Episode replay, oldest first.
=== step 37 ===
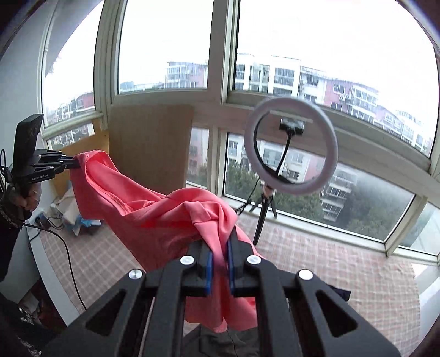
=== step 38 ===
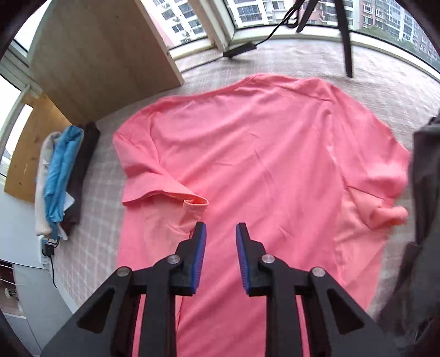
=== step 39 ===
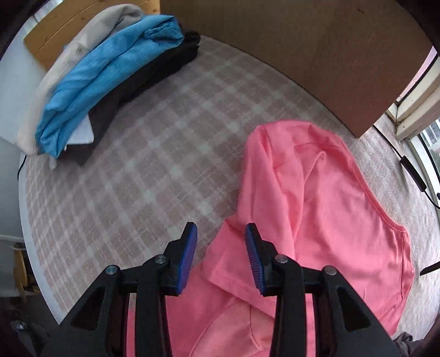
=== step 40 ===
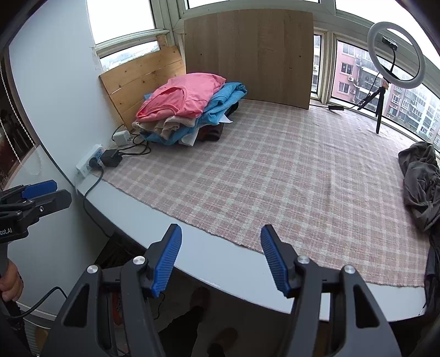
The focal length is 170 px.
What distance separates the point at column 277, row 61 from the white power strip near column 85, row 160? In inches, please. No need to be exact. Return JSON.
{"estimate_in": 31}
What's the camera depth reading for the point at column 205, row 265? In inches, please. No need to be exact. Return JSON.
{"estimate_in": 11}
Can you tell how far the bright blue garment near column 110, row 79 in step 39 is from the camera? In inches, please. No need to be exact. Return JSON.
{"estimate_in": 5}
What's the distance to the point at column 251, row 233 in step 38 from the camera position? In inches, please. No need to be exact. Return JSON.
{"estimate_in": 6}
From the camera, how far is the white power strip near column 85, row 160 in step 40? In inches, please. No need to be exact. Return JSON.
{"estimate_in": 18}
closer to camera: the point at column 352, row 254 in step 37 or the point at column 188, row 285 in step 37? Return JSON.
{"estimate": "point at column 188, row 285 in step 37"}
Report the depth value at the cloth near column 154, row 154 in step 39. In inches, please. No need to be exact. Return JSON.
{"estimate_in": 6}
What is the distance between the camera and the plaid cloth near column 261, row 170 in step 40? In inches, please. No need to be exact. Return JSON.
{"estimate_in": 17}
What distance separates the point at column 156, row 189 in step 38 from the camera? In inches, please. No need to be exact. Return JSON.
{"estimate_in": 7}
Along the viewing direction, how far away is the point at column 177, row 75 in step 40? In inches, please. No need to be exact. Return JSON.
{"estimate_in": 29}
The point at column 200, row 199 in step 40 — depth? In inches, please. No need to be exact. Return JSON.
{"estimate_in": 15}
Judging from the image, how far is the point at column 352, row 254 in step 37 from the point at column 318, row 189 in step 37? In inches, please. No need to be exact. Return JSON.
{"estimate_in": 17}
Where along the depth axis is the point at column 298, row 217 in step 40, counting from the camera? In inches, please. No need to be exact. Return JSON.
{"estimate_in": 13}
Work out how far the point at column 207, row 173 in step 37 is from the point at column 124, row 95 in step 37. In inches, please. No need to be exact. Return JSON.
{"estimate_in": 22}
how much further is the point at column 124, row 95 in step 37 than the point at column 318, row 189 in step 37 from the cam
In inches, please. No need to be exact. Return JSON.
{"estimate_in": 12}
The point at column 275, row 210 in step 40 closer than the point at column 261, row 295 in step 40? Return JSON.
{"estimate": false}
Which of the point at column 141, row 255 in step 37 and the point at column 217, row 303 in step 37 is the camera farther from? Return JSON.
{"estimate": "point at column 141, row 255 in step 37"}
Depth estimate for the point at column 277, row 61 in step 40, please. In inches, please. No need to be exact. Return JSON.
{"estimate_in": 19}
